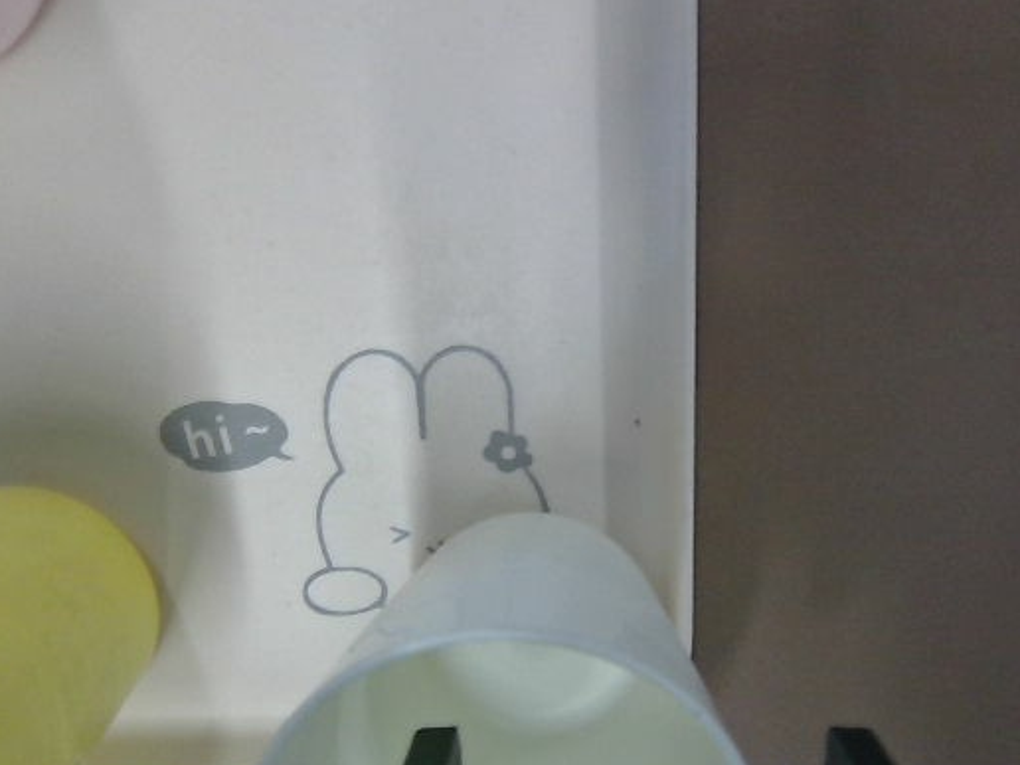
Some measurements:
- To stretch a string straight from the camera to one object, which needs the longer string, the line-drawn bunny or the cup?
= the line-drawn bunny
- If depth keying removed only the more distant of the line-drawn bunny and the cup, would the cup disappear from the picture?
= no
